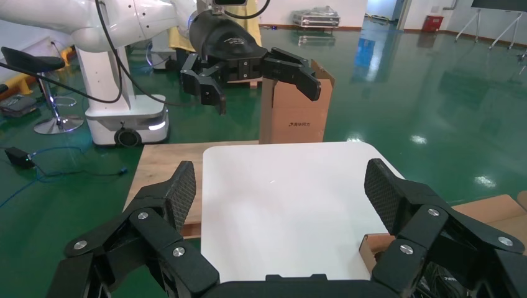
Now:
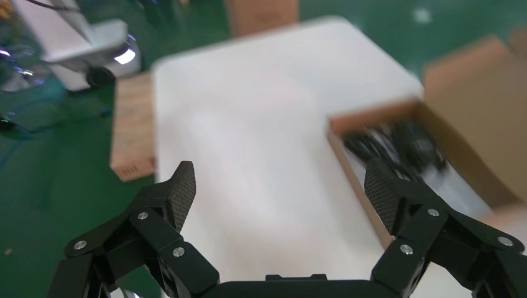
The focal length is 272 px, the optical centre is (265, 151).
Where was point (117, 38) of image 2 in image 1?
[157, 111]
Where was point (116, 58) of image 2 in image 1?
[149, 127]
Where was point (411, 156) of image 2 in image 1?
[441, 286]
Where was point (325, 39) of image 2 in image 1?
[356, 159]
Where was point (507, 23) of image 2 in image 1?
[499, 167]
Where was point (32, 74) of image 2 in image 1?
[65, 121]
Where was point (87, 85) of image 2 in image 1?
[113, 143]
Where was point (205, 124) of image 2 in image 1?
[247, 214]
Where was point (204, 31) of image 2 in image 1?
[230, 118]
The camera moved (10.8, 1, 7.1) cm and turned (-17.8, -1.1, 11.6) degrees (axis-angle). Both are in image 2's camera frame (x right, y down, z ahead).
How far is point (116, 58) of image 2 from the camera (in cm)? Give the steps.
Match in image 1: (149, 127)
Lens distortion: small
Without the rotation = (149, 127) rotated by (17.8, 1.1, -11.6) degrees = (136, 63)
Disparity in x = 136 - 116 = 20 px
Pixels from centre = 136 - 265 = -129 px
Depth = (focal length * move right - pixels from centre * move ahead) / disparity = (272 * 10.8 - (-129) * 7.1) / 20 = (2937.6 - (-915.9)) / 20 = 3853.5 / 20 = 192.7 cm
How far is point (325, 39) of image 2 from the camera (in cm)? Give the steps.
Match in image 1: (356, 159)
Lens distortion: small
Without the rotation = (356, 159) rotated by (17.8, 1.1, -11.6) degrees = (358, 52)
Disparity in x = 358 - 325 = 33 px
Pixels from centre = 358 - 265 = 93 px
Depth = (focal length * move right - pixels from centre * move ahead) / disparity = (272 * 10.8 - 93 * 7.1) / 33 = (2937.6 - 660.3) / 33 = 2277.3 / 33 = 69.0 cm
